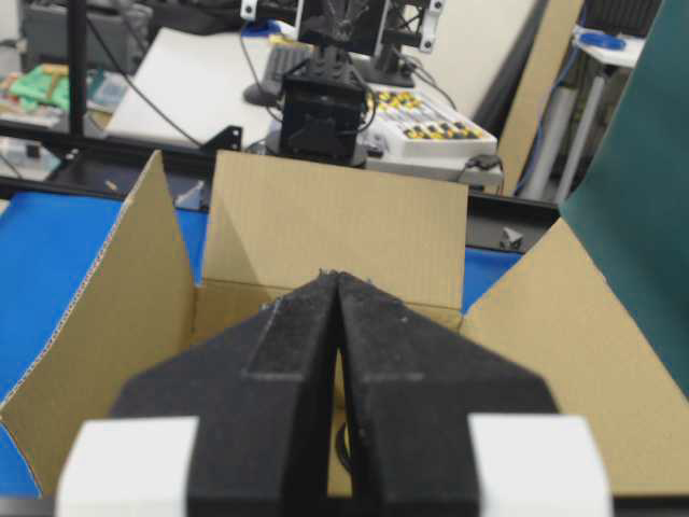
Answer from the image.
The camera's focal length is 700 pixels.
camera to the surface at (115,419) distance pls 8.5 cm
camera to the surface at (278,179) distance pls 48.7 cm
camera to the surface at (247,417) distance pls 8.5 cm
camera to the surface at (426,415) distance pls 8.5 cm
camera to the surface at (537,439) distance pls 8.0 cm
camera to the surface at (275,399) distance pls 8.6 cm
